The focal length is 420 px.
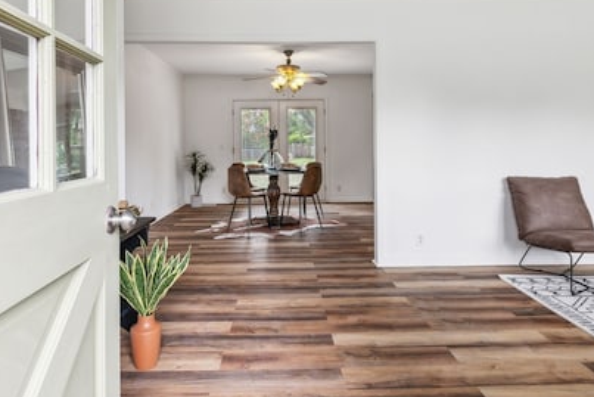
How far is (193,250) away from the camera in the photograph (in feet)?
15.3

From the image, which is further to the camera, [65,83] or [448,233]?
[448,233]

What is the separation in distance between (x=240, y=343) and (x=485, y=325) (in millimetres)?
1515

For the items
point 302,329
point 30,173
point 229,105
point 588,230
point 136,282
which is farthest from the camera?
point 229,105

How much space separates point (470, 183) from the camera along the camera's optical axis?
4049mm

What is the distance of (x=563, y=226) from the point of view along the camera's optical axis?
12.3 ft

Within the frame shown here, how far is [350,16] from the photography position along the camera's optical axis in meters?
3.83

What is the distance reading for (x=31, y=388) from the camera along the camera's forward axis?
0.76 meters

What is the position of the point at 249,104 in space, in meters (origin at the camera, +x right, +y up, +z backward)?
(-0.95, 1.91, -8.26)

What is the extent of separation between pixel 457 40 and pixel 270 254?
2809mm

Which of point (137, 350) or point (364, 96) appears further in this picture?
point (364, 96)

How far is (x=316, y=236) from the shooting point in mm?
5318

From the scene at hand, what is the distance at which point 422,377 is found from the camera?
2153 mm

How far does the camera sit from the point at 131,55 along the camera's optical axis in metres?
5.18

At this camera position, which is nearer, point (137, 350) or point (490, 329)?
point (137, 350)

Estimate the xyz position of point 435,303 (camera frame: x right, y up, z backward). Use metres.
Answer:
(0.99, -0.73, -3.13)

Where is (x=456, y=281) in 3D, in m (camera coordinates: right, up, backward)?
(1.33, -0.67, -3.63)

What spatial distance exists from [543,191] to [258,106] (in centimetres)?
565

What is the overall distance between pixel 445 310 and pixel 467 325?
0.82 feet

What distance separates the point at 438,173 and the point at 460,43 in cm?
125

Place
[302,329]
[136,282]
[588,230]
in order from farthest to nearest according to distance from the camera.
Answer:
[588,230]
[302,329]
[136,282]

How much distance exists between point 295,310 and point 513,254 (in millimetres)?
2370

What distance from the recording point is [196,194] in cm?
811
